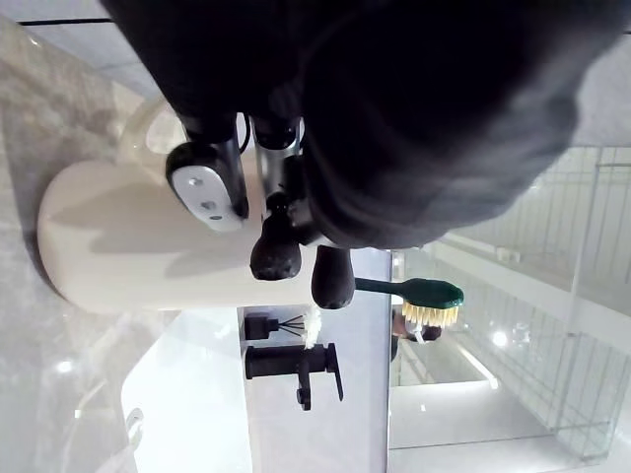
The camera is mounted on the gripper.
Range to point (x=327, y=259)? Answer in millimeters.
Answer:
approx. 116 mm
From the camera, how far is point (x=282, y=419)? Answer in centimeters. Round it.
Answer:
approx. 68 cm
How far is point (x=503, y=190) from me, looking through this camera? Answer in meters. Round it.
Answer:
approx. 0.06 m
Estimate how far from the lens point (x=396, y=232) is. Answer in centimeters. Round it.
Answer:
approx. 7 cm
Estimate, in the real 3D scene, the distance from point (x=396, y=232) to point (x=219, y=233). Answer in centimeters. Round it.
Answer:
approx. 9 cm
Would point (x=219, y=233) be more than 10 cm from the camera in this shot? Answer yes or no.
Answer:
yes
